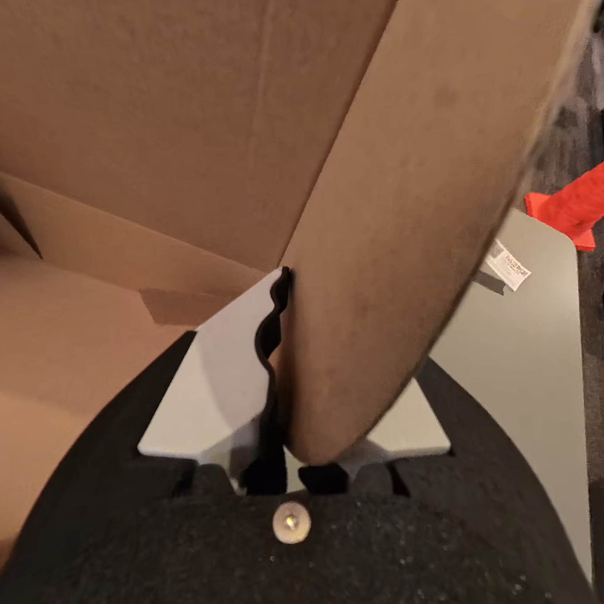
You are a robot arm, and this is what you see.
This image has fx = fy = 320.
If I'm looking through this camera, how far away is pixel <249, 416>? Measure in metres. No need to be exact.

It's roughly 0.07 metres from the lens.

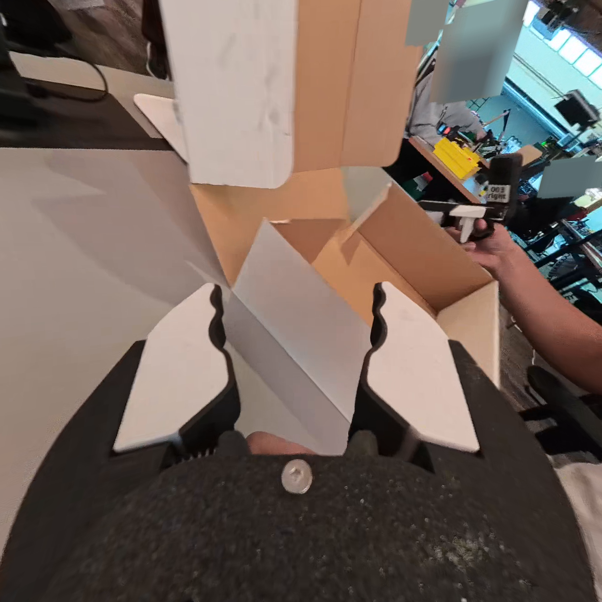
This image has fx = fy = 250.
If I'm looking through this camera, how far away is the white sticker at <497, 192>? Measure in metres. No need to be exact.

It's roughly 0.46 metres from the lens.

